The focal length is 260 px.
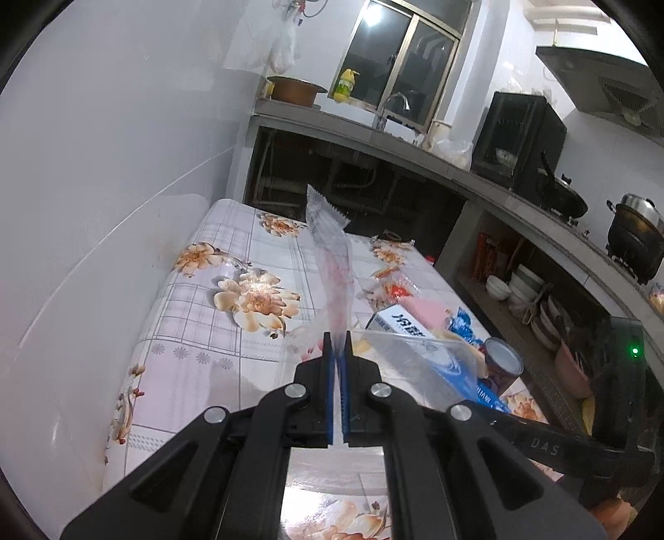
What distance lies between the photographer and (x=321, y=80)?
4.198 feet

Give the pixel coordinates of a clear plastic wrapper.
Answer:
[332, 258]

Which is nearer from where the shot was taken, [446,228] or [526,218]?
[526,218]

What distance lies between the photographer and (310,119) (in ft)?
2.93

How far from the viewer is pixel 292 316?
336mm

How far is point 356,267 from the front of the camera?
515 mm

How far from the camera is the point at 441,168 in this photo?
3.432ft

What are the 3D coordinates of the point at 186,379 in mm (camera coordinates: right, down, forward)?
(-135, 94, 197)

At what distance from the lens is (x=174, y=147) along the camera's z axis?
0.25 m

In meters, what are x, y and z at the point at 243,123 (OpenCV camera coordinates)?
(-0.329, -0.579, 0.785)

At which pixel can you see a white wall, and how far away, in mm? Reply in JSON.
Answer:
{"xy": [125, 166], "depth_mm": 147}

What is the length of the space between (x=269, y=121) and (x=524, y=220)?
3.484 ft

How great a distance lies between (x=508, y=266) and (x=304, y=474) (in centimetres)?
130.5

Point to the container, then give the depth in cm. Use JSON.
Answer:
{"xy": [419, 366], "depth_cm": 24.6}

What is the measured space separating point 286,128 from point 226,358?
1.00 m

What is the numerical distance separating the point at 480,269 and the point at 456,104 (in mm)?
1326

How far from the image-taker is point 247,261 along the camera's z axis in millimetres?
400

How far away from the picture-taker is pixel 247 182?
1073mm

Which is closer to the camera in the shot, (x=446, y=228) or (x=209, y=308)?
(x=209, y=308)

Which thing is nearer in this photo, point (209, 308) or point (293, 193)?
point (209, 308)

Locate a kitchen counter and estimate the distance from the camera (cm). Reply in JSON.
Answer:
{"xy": [477, 183], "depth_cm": 91.5}
